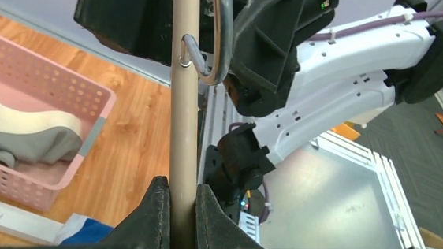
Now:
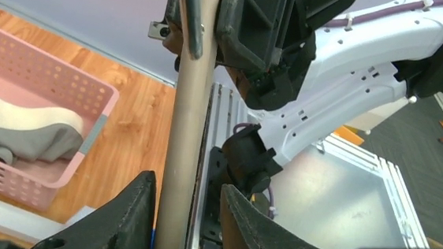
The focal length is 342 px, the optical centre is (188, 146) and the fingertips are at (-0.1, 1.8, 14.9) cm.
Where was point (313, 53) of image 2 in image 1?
[296, 66]
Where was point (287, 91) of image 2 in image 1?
[273, 100]
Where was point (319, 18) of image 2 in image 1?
[299, 36]
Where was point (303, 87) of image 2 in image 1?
[290, 95]
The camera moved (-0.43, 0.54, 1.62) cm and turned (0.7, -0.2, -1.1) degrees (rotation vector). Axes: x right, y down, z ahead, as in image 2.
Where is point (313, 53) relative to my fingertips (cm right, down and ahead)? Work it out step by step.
Same point in image 1: (296, 66)
Lens distortion: too large to triangulate
Depth by eye ≈ 32.2 cm
Right of the camera = (x - centre x) * depth / focal length = (313 - 188) * 32.2 / 342 = 11.8 cm
Down from the camera = (y - centre y) * depth / focal length = (53 - 146) * 32.2 / 342 = -8.8 cm
Offset = (right, down, depth) - fingertips = (11.8, -8.8, 32.2) - (-0.1, 1.8, 14.9) = (11.9, -10.6, 17.3) cm
If I closed now, would that point be between the fingertips? no
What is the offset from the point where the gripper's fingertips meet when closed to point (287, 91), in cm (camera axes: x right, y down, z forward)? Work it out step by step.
Same point in image 1: (273, 100)
Lens distortion: too large to triangulate
Depth by eye ≈ 32.0 cm
Right of the camera = (x - centre x) * depth / focal length = (287 - 188) * 32.0 / 342 = 9.3 cm
Down from the camera = (y - centre y) * depth / focal length = (91 - 146) * 32.0 / 342 = -5.1 cm
Offset = (right, down, depth) - fingertips = (9.3, -5.1, 32.0) - (-0.1, 1.8, 14.9) = (9.4, -6.9, 17.1) cm
If I closed now, would that point be between the fingertips? no
